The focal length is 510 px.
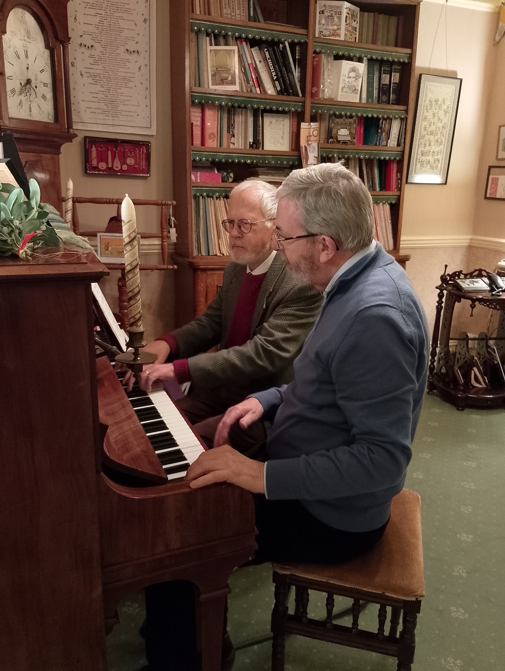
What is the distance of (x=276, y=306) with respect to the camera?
64.9 inches

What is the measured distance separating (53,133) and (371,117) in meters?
2.08

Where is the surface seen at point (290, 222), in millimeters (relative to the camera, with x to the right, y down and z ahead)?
(87, -258, 1151)

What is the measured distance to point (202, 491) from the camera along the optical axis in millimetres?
881

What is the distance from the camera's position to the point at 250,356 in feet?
5.09

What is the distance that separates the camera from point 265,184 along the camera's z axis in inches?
68.5

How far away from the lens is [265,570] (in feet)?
5.86

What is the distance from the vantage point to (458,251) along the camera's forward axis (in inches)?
156

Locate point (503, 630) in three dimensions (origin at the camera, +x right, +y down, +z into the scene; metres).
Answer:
(0.78, 0.91, 1.56)

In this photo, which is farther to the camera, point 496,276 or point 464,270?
point 464,270

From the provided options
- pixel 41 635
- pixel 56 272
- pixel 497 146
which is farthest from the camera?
pixel 497 146

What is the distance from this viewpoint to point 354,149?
10.0ft

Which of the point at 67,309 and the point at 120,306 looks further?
the point at 120,306

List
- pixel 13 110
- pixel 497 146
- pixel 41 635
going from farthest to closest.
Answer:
pixel 497 146, pixel 13 110, pixel 41 635

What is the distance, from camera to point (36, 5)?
1.69 meters

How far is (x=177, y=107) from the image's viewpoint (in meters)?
2.78

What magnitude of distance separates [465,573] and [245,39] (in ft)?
8.95

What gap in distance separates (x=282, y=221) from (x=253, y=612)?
122 centimetres

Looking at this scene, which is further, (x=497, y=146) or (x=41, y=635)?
(x=497, y=146)

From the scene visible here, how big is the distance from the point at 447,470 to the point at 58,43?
2432 mm

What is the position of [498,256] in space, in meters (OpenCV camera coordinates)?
(1.81, -0.58, 3.72)

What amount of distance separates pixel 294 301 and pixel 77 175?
68.8 inches

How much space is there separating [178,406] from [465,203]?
311cm
